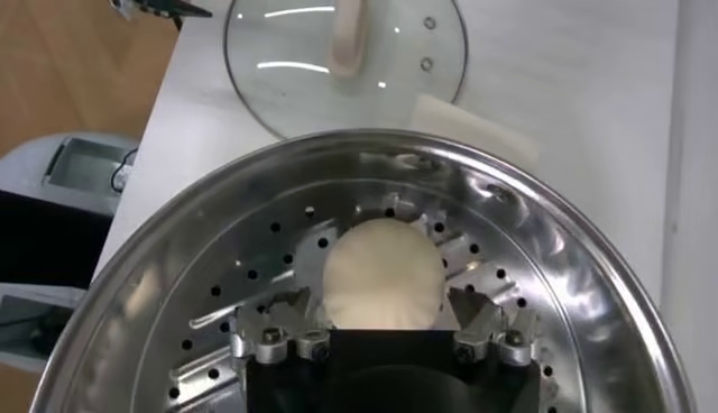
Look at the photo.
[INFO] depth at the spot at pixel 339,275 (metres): 0.212
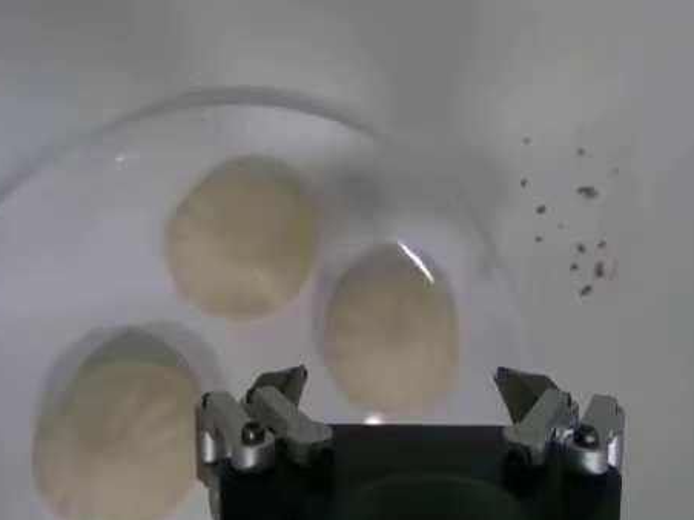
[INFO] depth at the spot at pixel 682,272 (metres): 0.330
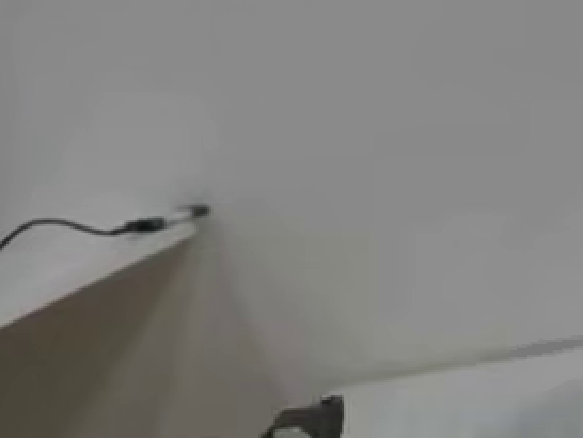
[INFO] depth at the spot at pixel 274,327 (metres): 0.769
